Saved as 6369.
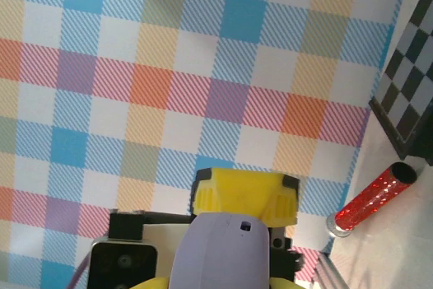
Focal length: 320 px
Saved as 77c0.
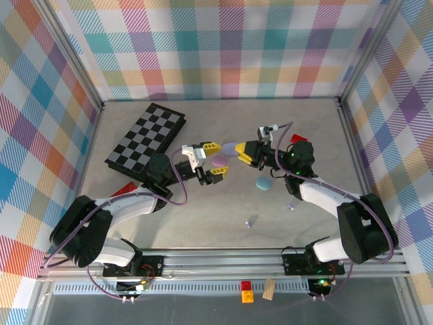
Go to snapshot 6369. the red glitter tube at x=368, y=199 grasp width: 3.9 cm
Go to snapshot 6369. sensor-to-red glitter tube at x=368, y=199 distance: 52.3 cm
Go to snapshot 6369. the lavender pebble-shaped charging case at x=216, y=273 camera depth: 8.3 cm
